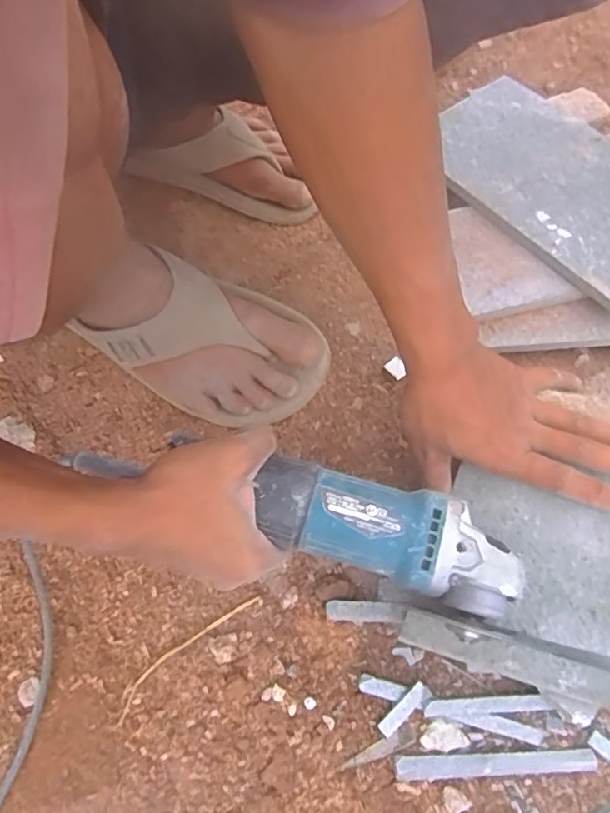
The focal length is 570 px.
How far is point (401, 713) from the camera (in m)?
0.433
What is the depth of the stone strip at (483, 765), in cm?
42.4
